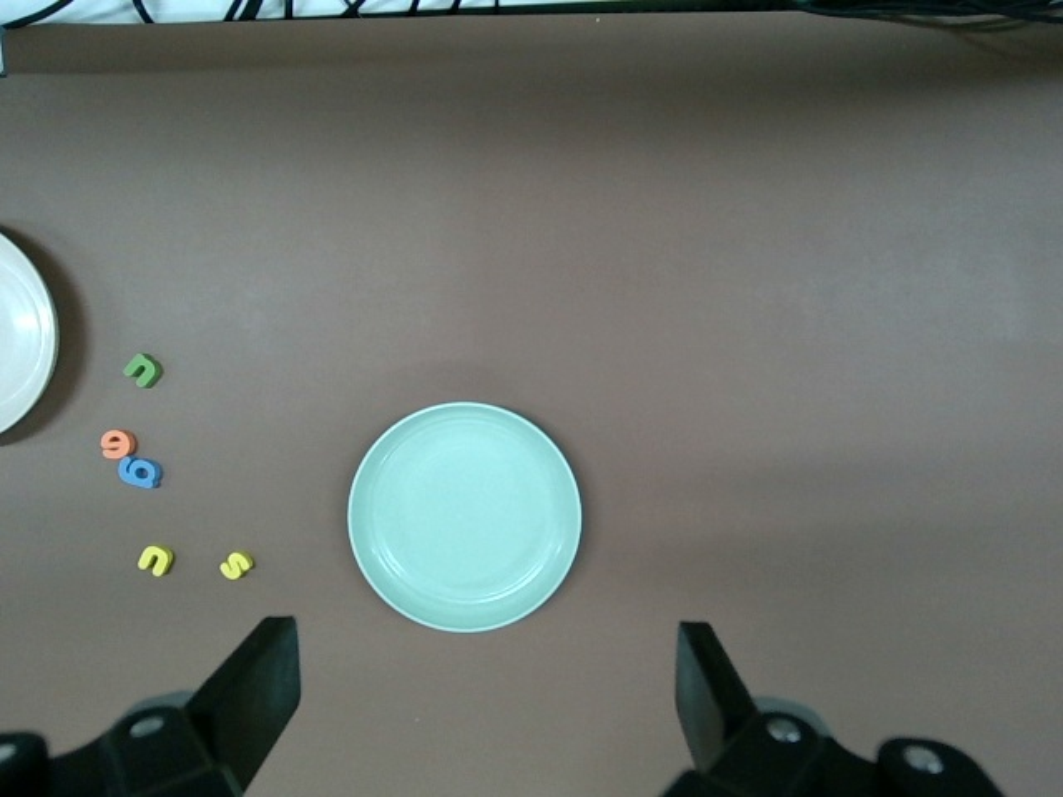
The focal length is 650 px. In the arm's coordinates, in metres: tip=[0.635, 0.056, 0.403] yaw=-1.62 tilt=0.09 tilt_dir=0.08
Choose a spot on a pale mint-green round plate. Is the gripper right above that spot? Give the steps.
Pale mint-green round plate: at (462, 510)
Spot straight below the gripper: (524, 456)
Error right in the picture ≈ -0.056 m
Error up in the picture ≈ -0.048 m
Picture right, in the arm's axes = (cos(yaw), sin(yaw)) = (cos(-1.62), sin(-1.62)) = (-0.049, -0.999)
Picture up, in the arm's axes = (-sin(yaw), cos(yaw)) = (0.999, -0.049)
Move = error right · picture right + error up · picture up = -0.056 · (-0.049, -0.999) + (-0.048) · (0.999, -0.049) = (-0.045, 0.058) m
Target = tip + move = (0.635, 0.056) + (-0.045, 0.058) = (0.590, 0.114) m
Length of the move = √((-0.045)² + 0.058²) = 0.073 m
Lined up (within 0.02 m)? 0.073 ≥ 0.02, so no
